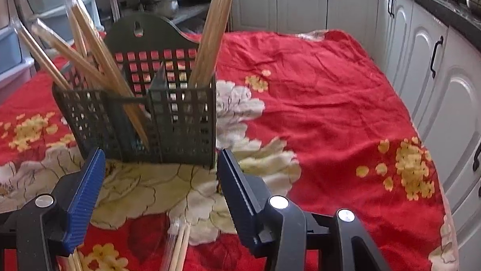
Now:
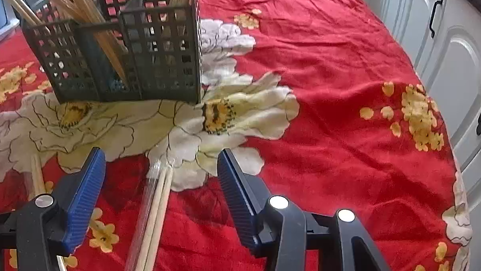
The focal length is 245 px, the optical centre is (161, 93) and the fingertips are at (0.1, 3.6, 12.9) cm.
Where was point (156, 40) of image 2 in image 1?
[179, 114]
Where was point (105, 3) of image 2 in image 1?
[130, 70]
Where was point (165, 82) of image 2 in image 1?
[183, 148]
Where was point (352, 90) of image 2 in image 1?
[350, 150]
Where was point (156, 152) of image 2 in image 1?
[176, 211]
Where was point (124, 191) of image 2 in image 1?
[147, 244]
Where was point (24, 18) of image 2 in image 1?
[53, 80]
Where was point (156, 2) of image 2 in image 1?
[177, 74]
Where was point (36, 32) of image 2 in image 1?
[65, 96]
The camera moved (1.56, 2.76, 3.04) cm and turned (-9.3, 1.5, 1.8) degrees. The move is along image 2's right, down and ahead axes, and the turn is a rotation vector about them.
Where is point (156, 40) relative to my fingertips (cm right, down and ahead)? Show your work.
Match in image 1: (179, 114)
Lens distortion: small
Corrected for the turn = (179, 114) rotated by (9.3, -1.5, -1.8) degrees = (173, 74)
Shift in y = 74 - 40 = 34 px
Pixels from centre = 74 - 93 = -19 px
Depth = (focal length · move down - pixels from centre · move ahead) / shift = (245 · 2.76 - (-19) · 3.04) / 34 = (676.2 - (-57.76)) / 34 = 733.96 / 34 = 21.6 cm
Right of the camera = (x - centre x) · depth / focal length = (156 - 161) · 21.6 / 245 = -0.4 cm
Down from the camera = (y - centre y) · depth / focal length = (40 - 93) · 21.6 / 245 = -4.7 cm
From the fingertips = (right, down, depth) - fingertips = (-0.4, -4.7, 21.6) - (0.1, 3.6, 12.9) = (-0.5, -8.3, 8.7) cm
If I closed now, would that point be between the fingertips? no
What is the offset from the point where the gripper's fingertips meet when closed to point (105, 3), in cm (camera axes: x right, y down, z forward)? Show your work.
Match in image 1: (130, 70)
Lens distortion: too large to triangulate
Estimated depth ≈ 26.4 cm
Right of the camera ≈ -6.4 cm
Down from the camera ≈ -10.4 cm
From the fingertips = (right, down, depth) - fingertips = (-6.4, -10.4, 26.4) - (0.1, 3.6, 12.9) = (-6.5, -14.0, 13.5) cm
If I closed now, would that point be between the fingertips? no
